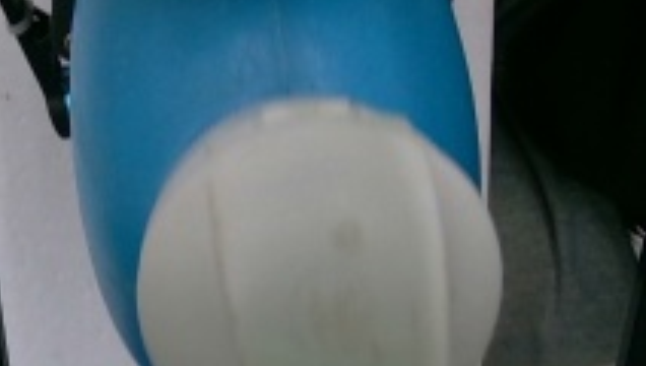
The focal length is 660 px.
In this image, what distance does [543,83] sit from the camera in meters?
0.390

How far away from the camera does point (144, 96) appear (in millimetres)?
100

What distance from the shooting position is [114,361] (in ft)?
0.977

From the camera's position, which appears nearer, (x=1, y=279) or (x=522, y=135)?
(x=1, y=279)

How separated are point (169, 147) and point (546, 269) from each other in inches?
14.12

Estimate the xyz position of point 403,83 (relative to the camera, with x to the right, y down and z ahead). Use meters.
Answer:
(0.012, -0.015, 0.104)

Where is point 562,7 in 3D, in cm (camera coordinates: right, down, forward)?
(12.7, -9.3, 38.1)

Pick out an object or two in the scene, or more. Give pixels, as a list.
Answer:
- white cap (315, 324)

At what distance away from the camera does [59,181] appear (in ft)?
0.912

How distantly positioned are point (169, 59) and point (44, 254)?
0.709 feet

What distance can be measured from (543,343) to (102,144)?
383 millimetres

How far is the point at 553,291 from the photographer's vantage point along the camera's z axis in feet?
1.363

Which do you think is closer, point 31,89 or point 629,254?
point 31,89

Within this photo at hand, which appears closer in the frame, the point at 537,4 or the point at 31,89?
the point at 31,89

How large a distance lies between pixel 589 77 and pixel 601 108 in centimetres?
1.8

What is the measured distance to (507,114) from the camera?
41.9 centimetres

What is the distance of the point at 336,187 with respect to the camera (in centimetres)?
7.9

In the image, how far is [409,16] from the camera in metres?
0.101
